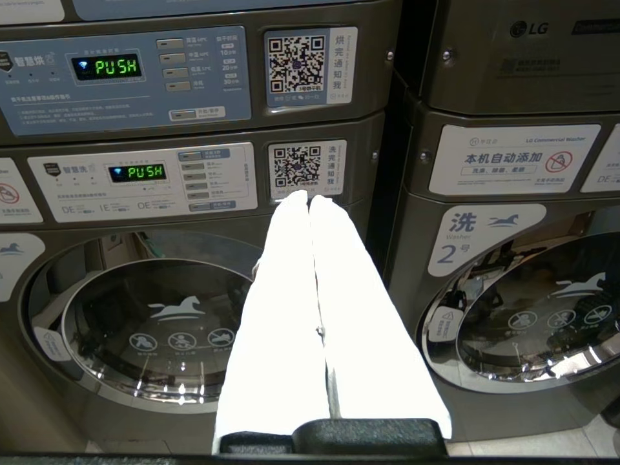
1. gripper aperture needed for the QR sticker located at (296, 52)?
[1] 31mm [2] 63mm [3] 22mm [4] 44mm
2
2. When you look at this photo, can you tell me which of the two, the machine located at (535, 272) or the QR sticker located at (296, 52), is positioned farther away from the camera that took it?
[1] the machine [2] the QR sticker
1
